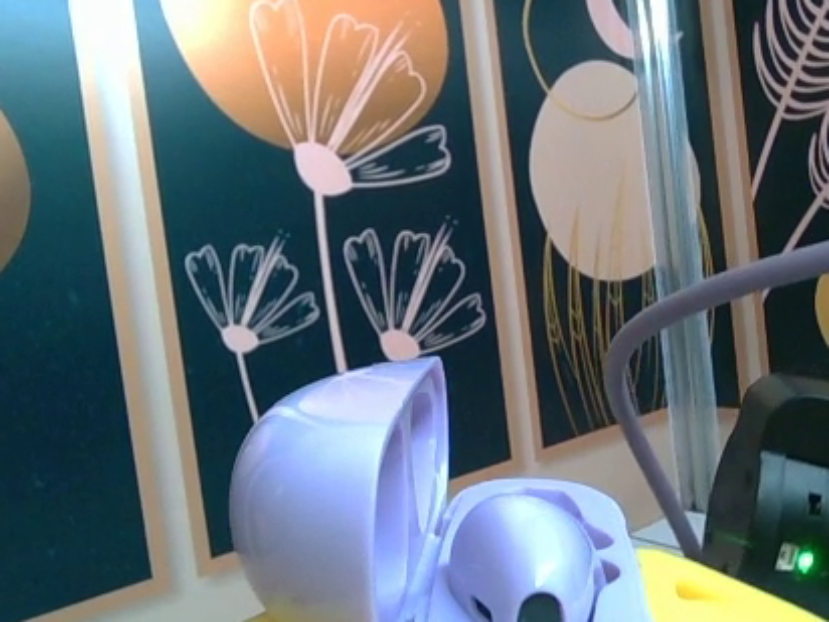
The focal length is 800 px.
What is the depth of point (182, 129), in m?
0.603
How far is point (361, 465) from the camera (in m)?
0.064
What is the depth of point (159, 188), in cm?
59.3
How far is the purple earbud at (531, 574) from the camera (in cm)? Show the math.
Actual size ≈ 1.3 cm
Edge pixels: (451, 549), (595, 595)
Size in pixels = sqrt((595 - 451)^2 + (595 - 549)^2) = 151 px
Depth = focal length * actual size / size in pixels = 800 * 1.3 / 151 = 6.9 cm
